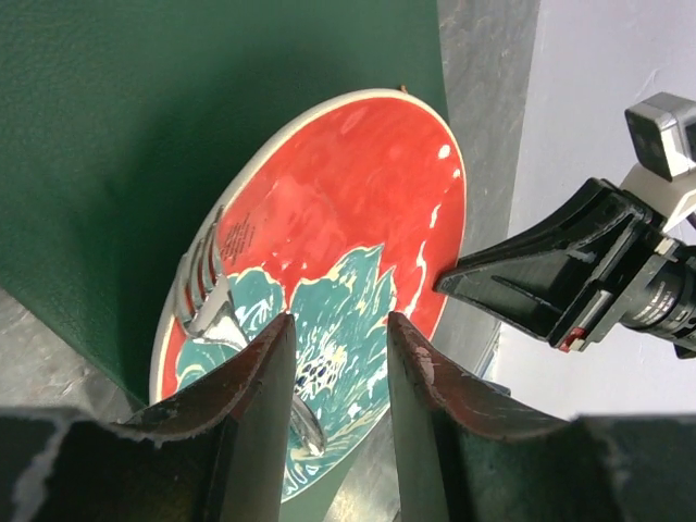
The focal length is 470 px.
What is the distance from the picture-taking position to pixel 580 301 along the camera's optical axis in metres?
0.289

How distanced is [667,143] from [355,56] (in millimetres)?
178

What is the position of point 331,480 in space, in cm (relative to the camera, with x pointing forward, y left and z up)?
(36.5, 1.3, -17.1)

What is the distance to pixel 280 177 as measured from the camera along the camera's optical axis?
0.188 meters

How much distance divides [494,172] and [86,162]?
1.649 feet

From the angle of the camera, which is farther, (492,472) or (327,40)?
(327,40)

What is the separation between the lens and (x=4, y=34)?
0.378 ft

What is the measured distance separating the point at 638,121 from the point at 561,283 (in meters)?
0.105

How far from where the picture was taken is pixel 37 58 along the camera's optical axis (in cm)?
12.2

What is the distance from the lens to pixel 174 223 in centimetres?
17.4

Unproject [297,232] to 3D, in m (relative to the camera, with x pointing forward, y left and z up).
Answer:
(0.209, 0.023, 0.013)

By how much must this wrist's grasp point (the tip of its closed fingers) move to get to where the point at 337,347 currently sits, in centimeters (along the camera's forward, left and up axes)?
(11.5, 0.3, -3.0)

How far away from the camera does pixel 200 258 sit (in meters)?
0.162

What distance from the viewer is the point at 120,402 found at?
173 mm

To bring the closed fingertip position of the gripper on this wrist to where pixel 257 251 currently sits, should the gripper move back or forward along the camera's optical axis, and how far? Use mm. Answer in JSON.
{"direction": "forward", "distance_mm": 43}

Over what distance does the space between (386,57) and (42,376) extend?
23.8cm

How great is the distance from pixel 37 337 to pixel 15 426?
0.129 m

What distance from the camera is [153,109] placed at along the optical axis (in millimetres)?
156

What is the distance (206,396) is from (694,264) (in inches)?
12.79

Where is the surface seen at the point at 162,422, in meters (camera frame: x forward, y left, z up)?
(0.068, 0.027, -0.024)

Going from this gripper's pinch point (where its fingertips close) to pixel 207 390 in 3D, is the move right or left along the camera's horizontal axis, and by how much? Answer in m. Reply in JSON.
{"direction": "left", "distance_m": 0.023}

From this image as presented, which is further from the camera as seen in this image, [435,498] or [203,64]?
[203,64]

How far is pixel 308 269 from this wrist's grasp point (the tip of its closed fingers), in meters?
0.079

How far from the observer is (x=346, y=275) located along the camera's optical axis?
0.831ft

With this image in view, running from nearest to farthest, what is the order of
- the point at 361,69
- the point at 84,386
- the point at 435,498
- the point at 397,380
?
the point at 435,498, the point at 397,380, the point at 84,386, the point at 361,69

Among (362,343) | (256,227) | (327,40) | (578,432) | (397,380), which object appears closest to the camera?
(578,432)

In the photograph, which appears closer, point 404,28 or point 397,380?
point 397,380
